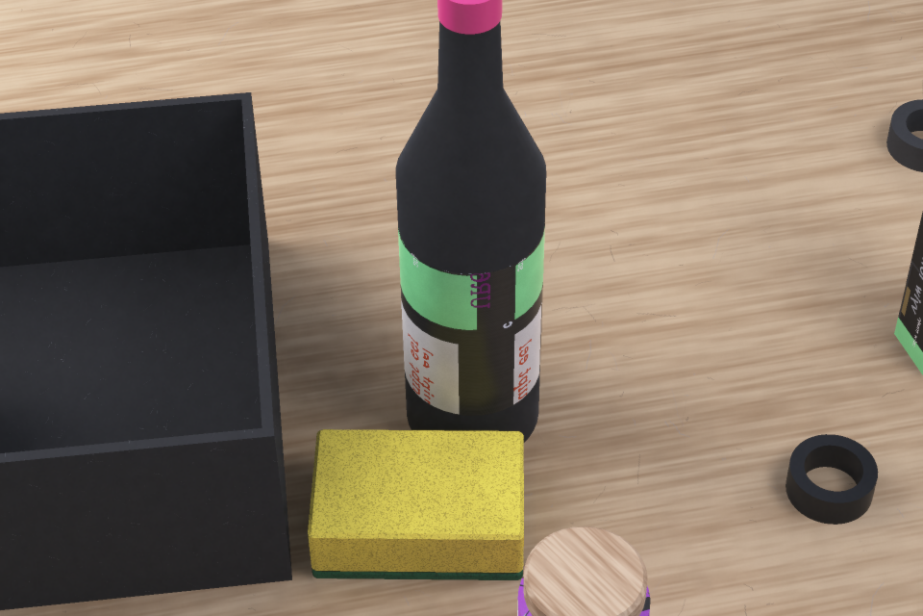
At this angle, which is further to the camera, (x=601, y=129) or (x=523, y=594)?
(x=601, y=129)

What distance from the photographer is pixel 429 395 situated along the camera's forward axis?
3.393ft

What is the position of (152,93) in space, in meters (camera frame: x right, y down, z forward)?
(-0.209, -0.145, 1.285)

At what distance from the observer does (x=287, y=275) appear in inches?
45.86

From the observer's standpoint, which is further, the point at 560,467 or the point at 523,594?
the point at 560,467

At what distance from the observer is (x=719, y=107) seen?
1270 millimetres

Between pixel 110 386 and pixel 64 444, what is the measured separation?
0.047 metres

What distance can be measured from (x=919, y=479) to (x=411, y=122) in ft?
1.370

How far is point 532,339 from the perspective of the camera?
3.332 feet

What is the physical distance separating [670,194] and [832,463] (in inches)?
9.22

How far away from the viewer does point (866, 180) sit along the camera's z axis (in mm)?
1219

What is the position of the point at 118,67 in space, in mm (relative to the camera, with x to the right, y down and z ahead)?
(-236, -165, 1304)

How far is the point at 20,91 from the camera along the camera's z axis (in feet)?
4.223

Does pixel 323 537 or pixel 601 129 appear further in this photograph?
pixel 601 129

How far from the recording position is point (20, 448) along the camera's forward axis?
106.9cm

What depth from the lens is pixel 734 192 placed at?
3.977ft

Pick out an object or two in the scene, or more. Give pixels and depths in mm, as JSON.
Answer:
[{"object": "bottle", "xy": [471, 241], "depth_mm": 937}, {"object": "sponge", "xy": [417, 504], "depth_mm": 994}]

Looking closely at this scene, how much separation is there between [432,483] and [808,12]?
0.521 metres
